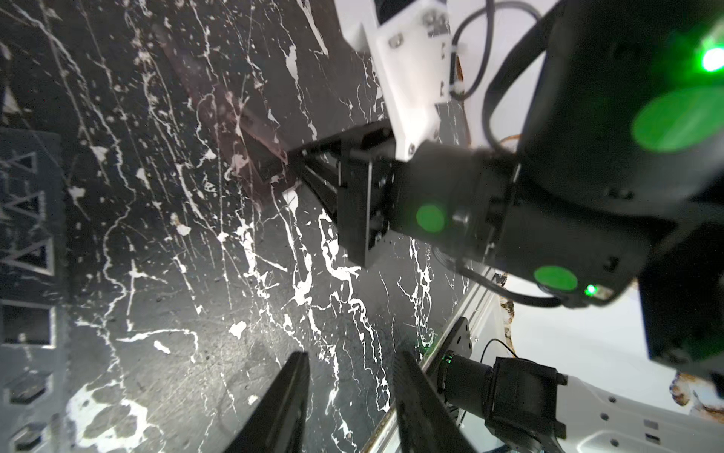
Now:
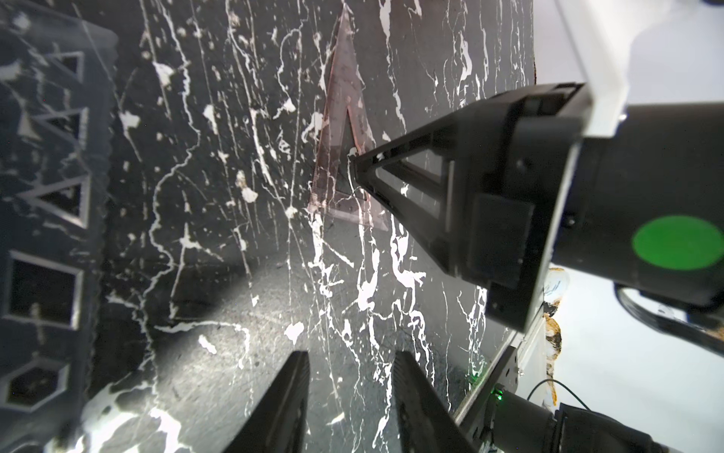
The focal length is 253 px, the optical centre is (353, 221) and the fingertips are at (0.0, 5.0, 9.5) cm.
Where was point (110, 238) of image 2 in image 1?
[72, 280]
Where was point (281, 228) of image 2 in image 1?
[215, 250]
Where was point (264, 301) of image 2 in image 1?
[207, 309]
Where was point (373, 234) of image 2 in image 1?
[303, 242]
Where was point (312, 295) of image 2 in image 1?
[250, 298]
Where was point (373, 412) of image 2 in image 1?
[323, 386]
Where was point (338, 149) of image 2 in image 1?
[260, 179]
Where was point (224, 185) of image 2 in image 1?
[160, 226]
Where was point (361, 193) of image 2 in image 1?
[286, 211]
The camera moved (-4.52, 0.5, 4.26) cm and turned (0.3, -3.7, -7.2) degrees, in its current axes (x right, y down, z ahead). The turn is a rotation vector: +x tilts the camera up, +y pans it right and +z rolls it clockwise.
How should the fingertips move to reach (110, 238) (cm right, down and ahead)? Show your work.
Match in image 1: (72, 280)
Lens distortion: small
Corrected for the turn = (72, 280) rotated by (-0.3, 3.7, 7.2) degrees = (101, 245)
Parallax in x = 101 − 110 = -9 px, too small to triangulate
Estimated depth ≈ 8.9 cm
Right of the camera = (x − centre x) × depth / focal length = (110 − 353) × 8.9 / 253 = -8.5 cm
Down from the camera = (y − centre y) × depth / focal length = (238 − 221) × 8.9 / 253 = 0.6 cm
From the fingertips = (right, down, depth) − fingertips = (-8.5, 0.6, 8.9) − (0.0, 5.0, 9.5) = (-8.5, -4.4, -0.6) cm
Between the fingers? no
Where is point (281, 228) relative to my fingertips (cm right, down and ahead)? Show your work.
Match in image 1: (215, 250)
Lens distortion: small
Corrected for the turn = (215, 250) rotated by (-0.3, 3.7, 7.2) degrees = (233, 234)
Parallax in x = 233 − 281 = -48 px
Pixels from centre = 233 − 353 = -120 px
Depth = (focal length × move right − pixels from centre × move ahead) / parallax = (253 × (-4.52) − (-120) × 4.26) / (-48) = (-1143.56 − (-511.2)) / (-48) = -632.36 / (-48) = 13.2 cm
Right of the camera = (x − centre x) × depth / focal length = (281 − 353) × 13.2 / 253 = -3.8 cm
Down from the camera = (y − centre y) × depth / focal length = (228 − 221) × 13.2 / 253 = 0.4 cm
From the fingertips = (right, down, depth) − fingertips = (-3.8, 0.4, 13.2) − (0.0, 5.0, 9.5) = (-3.8, -4.6, 3.7) cm
Between the fingers? no
